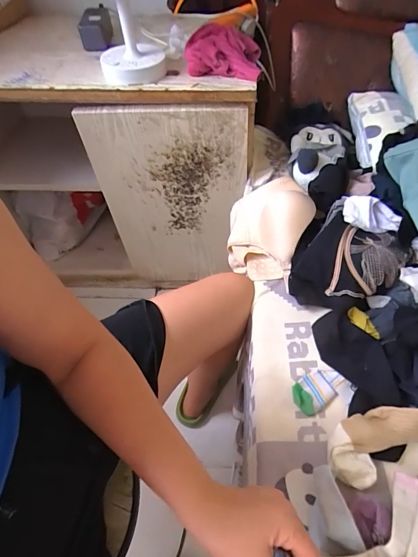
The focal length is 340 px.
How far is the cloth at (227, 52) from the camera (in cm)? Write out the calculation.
Opposite edges: (184, 52), (260, 52)
Actual size ≈ 15.4 cm
Apparent size = 260 - 184 = 76 px
Depth = focal length · actual size / apparent size = 340 · 15.4 / 76 = 68.9 cm
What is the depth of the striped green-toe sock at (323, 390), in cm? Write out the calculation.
Opposite edges: (299, 410), (337, 372)
Actual size ≈ 8.2 cm
Apparent size = √((337 - 299)² + (410 - 372)²) = 54 px
Depth = focal length · actual size / apparent size = 340 · 8.2 / 54 = 51.6 cm
